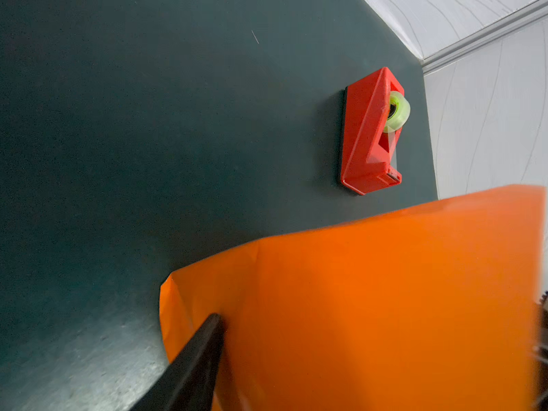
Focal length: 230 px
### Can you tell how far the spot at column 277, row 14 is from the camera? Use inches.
10.7 inches from the camera.

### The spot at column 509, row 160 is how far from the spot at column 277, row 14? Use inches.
~22.7 inches

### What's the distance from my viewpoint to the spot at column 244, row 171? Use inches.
The camera is 8.8 inches from the spot at column 244, row 171.

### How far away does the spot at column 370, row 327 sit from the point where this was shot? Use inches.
2.7 inches, roughly.

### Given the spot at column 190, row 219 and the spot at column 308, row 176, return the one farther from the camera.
The spot at column 308, row 176 is further away.

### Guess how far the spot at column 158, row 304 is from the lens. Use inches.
I'd say 6.7 inches.

